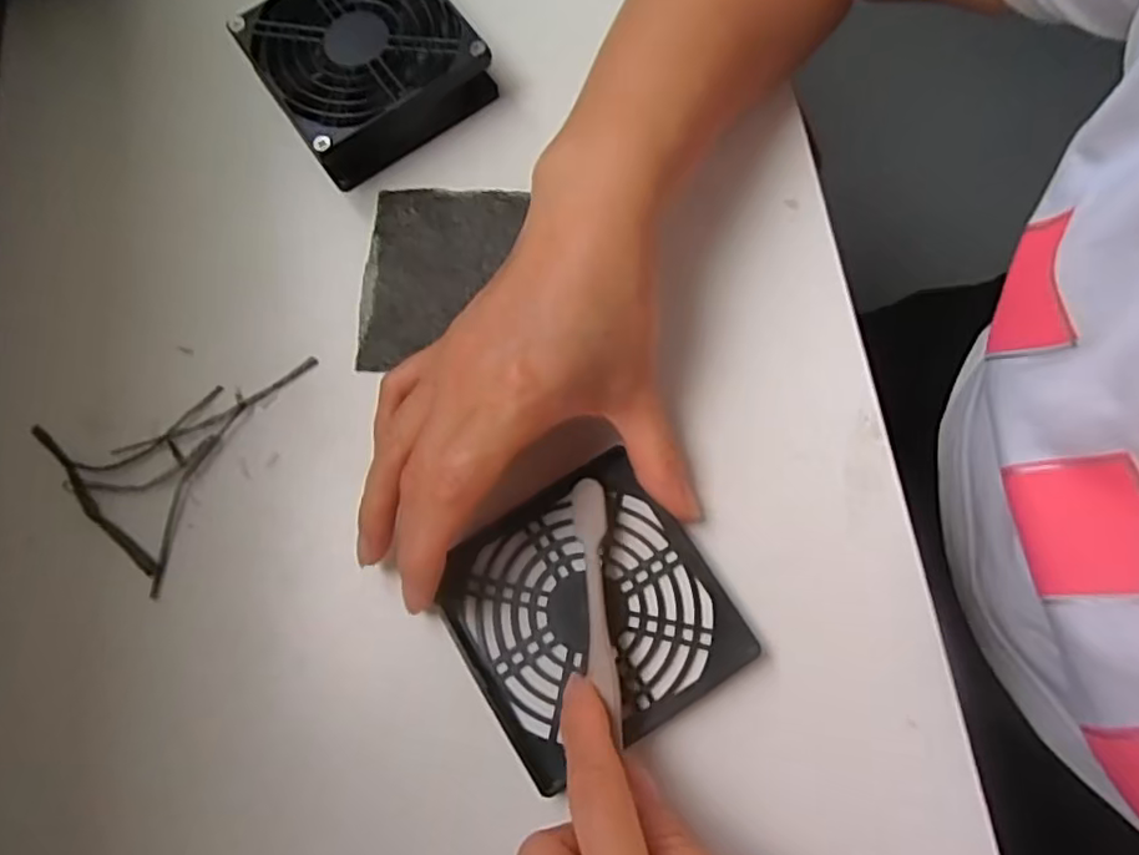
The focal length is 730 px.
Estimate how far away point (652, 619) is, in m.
0.280
